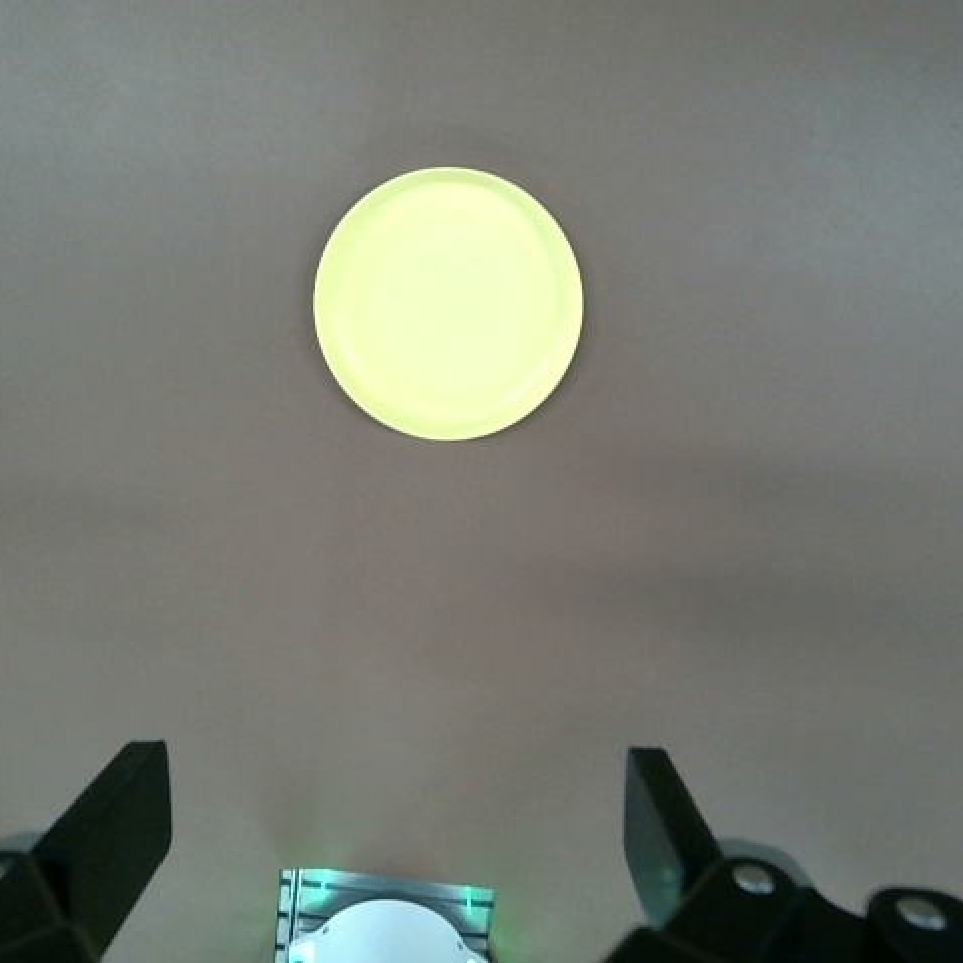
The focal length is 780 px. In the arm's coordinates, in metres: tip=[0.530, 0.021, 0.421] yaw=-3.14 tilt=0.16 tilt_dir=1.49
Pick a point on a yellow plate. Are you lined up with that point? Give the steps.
Yellow plate: pixel (448, 275)
Spot straight below the gripper: (443, 412)
Offset right in the image: about 0.005 m
Offset up in the image: about 0.097 m
Image right, in the arm's axes = (cos(yaw), sin(yaw)) = (cos(-3.14), sin(-3.14)) = (-1.000, -0.002)
Image up, in the arm's axes = (-sin(yaw), cos(yaw)) = (0.002, -1.000)
Move = offset right * image right + offset up * image up = 0.005 * (-1.000, -0.002) + 0.097 * (0.002, -1.000) = (-0.005, -0.097) m
Goal = tip + move = (0.530, 0.021) + (-0.005, -0.097) = (0.525, -0.076) m
Length of the move = sqrt((-0.005)^2 + (-0.097)^2) = 0.097 m
Lined up (within 0.02 m)? 0.097 >= 0.02, so no
